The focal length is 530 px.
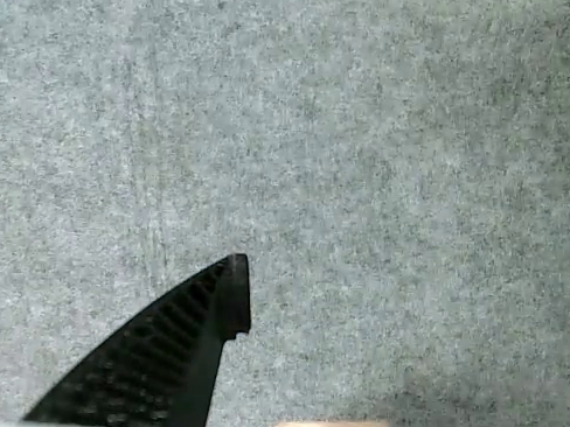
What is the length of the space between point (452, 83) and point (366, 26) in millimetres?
53

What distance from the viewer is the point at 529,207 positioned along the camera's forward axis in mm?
274

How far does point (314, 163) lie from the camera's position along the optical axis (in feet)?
0.923

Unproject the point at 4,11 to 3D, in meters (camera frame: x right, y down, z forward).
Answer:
(-0.158, -0.114, 0.289)

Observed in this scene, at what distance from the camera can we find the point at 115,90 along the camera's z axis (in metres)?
0.287

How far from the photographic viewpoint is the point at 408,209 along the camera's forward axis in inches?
10.99

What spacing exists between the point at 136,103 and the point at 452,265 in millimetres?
190

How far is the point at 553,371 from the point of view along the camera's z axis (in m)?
0.280

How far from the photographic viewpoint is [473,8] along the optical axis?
0.879ft

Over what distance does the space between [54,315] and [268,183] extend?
0.145m

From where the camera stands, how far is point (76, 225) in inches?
11.71

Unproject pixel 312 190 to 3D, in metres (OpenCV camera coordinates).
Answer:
(0.015, -0.012, 0.283)

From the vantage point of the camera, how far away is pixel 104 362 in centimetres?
9.5

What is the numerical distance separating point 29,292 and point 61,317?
0.024 meters

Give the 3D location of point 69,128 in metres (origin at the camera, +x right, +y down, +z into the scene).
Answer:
(-0.120, -0.047, 0.292)

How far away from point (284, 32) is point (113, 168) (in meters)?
0.120

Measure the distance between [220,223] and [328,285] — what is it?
67 millimetres

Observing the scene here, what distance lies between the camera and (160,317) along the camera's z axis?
0.359 ft
